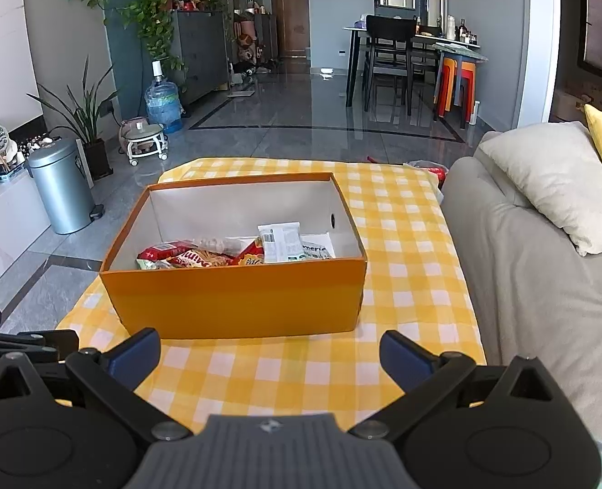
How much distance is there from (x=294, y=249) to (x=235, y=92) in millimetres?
3535

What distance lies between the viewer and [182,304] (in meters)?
0.362

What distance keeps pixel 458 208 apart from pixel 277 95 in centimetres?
294.4

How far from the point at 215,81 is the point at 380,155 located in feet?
7.169

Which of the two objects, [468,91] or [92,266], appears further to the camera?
[468,91]

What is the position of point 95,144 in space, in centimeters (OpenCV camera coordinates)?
(-119.2, -60.0, 168.5)

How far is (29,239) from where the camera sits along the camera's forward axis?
1234 millimetres

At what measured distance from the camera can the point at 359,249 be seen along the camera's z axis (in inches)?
14.48

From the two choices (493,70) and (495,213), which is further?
(493,70)

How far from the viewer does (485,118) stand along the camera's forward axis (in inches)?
97.02

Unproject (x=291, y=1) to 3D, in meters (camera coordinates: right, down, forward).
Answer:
(-0.072, -4.090, 4.706)

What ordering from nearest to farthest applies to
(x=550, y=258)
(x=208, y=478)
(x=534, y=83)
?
(x=208, y=478), (x=550, y=258), (x=534, y=83)

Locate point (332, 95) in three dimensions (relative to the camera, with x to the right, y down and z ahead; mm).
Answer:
(350, -1547, 3311)

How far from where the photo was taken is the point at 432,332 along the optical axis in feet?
1.339

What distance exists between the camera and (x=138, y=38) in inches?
85.46

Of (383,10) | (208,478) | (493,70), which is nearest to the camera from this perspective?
(208,478)

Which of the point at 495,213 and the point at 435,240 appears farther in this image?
the point at 495,213

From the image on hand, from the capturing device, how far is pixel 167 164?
189.8 cm

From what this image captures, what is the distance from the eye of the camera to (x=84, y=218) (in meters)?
1.344

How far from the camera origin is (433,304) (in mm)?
448

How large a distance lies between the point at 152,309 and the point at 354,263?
0.232m

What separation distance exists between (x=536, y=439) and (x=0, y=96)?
6.650 feet

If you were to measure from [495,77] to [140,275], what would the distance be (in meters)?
2.889
